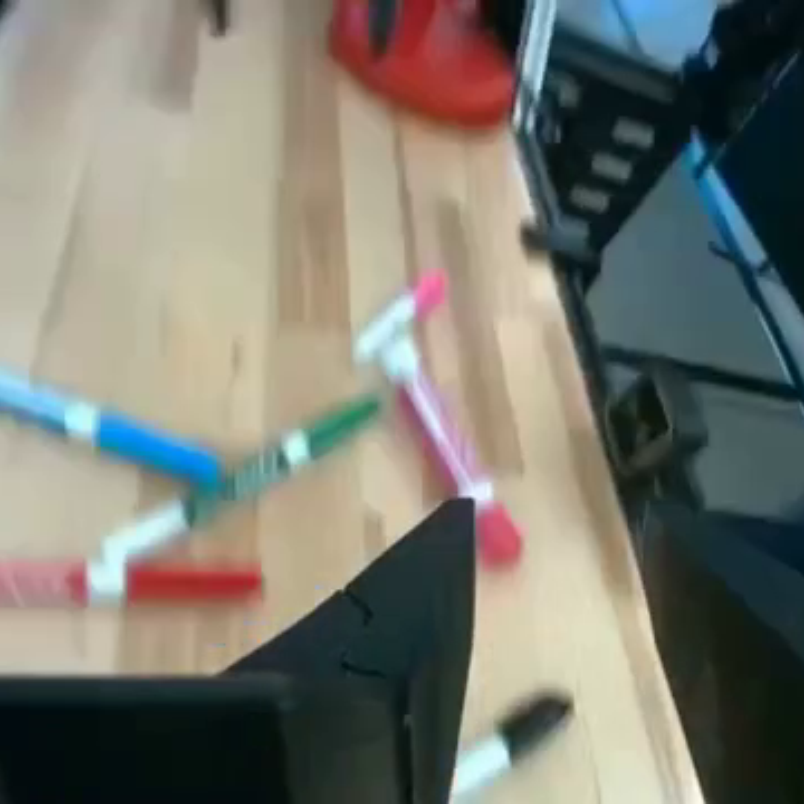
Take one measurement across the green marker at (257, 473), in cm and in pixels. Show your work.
Physical span ≈ 13.0 cm
Edge pixels: (105, 559), (377, 406)
Span in pixels = sqrt((377 - 105)^2 + (559 - 406)^2) = 312 px
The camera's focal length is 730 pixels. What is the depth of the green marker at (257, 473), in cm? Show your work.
Distance from the camera = focal length * physical span / span in pixels = 730 * 13.0 / 312 = 30.4 cm
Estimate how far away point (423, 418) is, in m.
0.343
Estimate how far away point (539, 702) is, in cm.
29.3
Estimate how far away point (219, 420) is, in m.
0.308
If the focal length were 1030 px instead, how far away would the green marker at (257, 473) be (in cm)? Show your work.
Distance from the camera = focal length * physical span / span in pixels = 1030 * 13.0 / 312 = 42.9 cm
